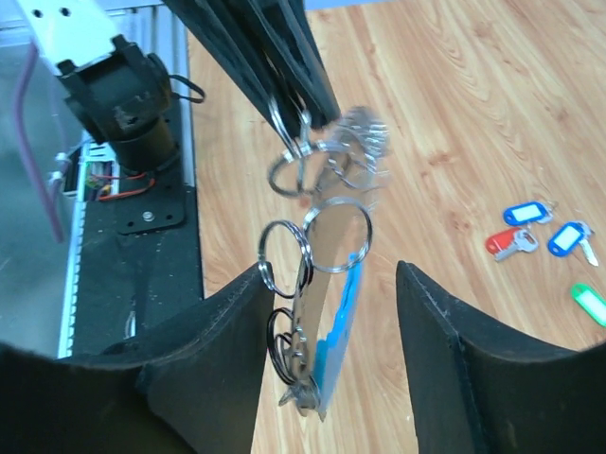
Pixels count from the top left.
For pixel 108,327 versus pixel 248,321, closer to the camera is pixel 248,321.
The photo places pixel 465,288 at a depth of 38.8 cm.
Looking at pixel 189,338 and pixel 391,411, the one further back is pixel 391,411.
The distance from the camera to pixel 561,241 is 40.1 cm.
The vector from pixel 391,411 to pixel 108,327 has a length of 26.7 cm.
